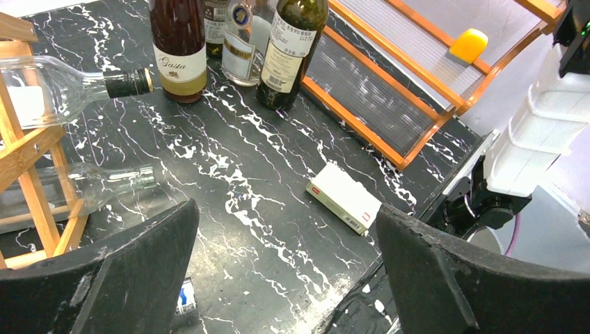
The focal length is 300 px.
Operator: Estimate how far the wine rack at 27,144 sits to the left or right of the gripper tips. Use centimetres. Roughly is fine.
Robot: It comes to 22cm to the left.
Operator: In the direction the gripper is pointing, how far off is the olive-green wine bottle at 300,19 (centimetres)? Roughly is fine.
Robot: 34cm ahead.
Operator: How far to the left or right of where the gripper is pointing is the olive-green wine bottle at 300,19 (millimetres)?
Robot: Looks like 17mm to the right.
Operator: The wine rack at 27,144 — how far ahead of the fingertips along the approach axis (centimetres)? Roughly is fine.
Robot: 9cm along the approach axis.
